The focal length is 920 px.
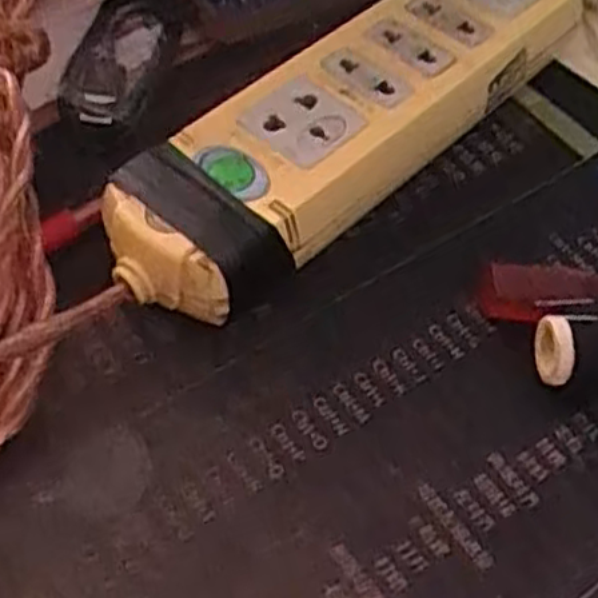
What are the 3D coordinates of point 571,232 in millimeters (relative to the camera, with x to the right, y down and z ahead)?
(97, -23, 325)

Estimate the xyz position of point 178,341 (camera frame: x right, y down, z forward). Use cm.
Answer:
(-3.8, 1.3, 29.5)

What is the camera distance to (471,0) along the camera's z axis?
35.4 centimetres

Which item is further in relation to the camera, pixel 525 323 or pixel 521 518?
pixel 525 323

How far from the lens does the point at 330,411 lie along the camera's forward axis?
28.1 centimetres

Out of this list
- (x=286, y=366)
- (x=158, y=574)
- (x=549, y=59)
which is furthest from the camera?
(x=549, y=59)

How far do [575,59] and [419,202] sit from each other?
0.367 ft

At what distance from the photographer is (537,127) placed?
1.194 feet

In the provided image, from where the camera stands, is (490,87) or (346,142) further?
(490,87)

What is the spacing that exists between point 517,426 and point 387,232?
0.084 meters

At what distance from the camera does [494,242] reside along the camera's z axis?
32.3cm

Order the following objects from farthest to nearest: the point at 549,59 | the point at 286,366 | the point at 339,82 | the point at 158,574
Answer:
the point at 549,59, the point at 339,82, the point at 286,366, the point at 158,574

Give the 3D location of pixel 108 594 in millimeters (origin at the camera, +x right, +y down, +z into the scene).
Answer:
(-50, 78, 248)

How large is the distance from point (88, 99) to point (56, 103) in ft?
0.038

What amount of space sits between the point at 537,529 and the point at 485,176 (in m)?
0.139

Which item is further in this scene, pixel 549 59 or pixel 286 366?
pixel 549 59

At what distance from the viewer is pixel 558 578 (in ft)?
0.839

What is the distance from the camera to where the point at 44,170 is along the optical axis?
0.345 metres

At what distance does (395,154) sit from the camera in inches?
12.35

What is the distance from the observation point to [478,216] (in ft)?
1.094

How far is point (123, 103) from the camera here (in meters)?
0.343

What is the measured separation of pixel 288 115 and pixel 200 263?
6.8cm

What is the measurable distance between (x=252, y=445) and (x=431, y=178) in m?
0.130
